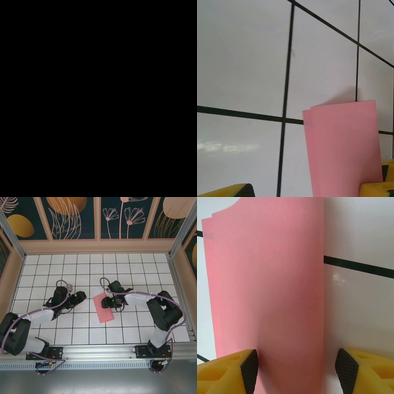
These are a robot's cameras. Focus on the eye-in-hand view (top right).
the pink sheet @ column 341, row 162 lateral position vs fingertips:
right: 0.01 metres
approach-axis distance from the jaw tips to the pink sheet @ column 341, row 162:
0.11 metres
